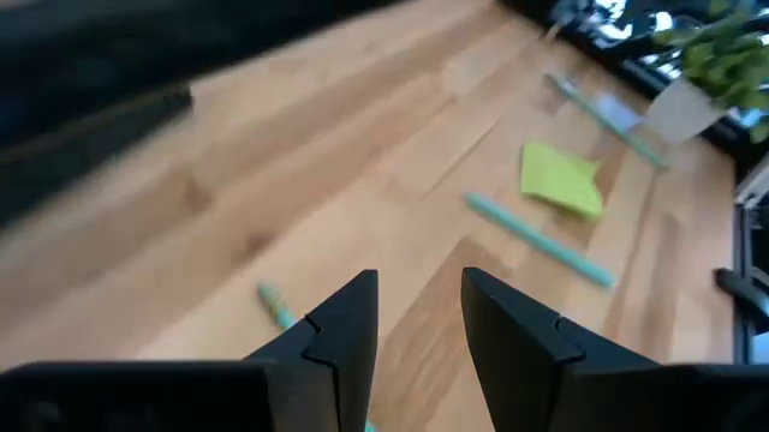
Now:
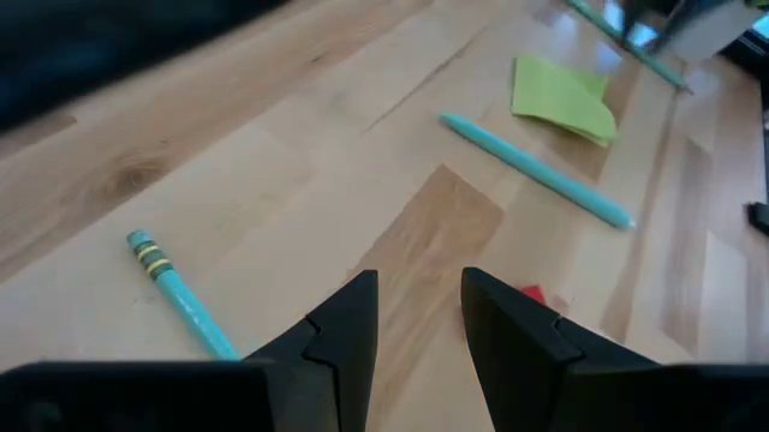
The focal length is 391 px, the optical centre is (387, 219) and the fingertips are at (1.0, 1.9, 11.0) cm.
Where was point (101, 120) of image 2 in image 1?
[234, 200]
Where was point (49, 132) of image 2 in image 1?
[202, 209]
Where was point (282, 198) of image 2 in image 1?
[355, 259]
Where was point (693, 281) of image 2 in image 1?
[665, 333]
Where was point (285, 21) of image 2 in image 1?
[352, 120]
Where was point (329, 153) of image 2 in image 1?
[386, 225]
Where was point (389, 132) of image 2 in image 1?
[428, 209]
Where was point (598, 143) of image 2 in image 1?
[588, 217]
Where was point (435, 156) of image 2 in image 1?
[460, 228]
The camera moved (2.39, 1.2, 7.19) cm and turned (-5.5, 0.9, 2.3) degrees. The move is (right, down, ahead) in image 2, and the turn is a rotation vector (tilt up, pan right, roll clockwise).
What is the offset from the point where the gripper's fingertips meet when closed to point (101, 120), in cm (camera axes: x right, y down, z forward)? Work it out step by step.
In image 1: (234, 200)
Lens distortion: small
With the camera's turn undone = (234, 200) rotated by (5.5, -0.9, -2.3) degrees = (224, 168)
Disparity in x = 224 - 101 = 123 px
Pixels from centre = 224 - 387 = -163 px
Depth = (focal length × move right - pixels from centre × move ahead) / disparity = (391 × 2.39 - (-163) × 7.19) / 123 = (934.49 - (-1171.97)) / 123 = 2106.46 / 123 = 17.1 cm
Right of the camera ≈ -12.7 cm
Down from the camera ≈ -4.4 cm
Offset = (right, down, depth) - fingertips = (-12.7, -4.4, 17.1) - (1.0, 1.9, 11.0) = (-13.7, -6.3, 6.1) cm
If I closed now, would that point be between the fingertips? no
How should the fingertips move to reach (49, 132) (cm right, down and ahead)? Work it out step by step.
In image 1: (202, 209)
Lens distortion: small
With the camera's turn undone = (202, 209) rotated by (5.5, -0.9, -2.3) degrees = (192, 179)
Disparity in x = 192 - 49 = 143 px
Pixels from centre = 192 - 387 = -195 px
Depth = (focal length × move right - pixels from centre × move ahead) / disparity = (391 × 2.39 - (-195) × 7.19) / 143 = (934.49 - (-1402.05)) / 143 = 2336.54 / 143 = 16.3 cm
Right of the camera ≈ -14.3 cm
Down from the camera ≈ -3.7 cm
Offset = (right, down, depth) - fingertips = (-14.3, -3.7, 16.3) - (1.0, 1.9, 11.0) = (-15.3, -5.6, 5.3) cm
If I closed now, would that point be between the fingertips? no
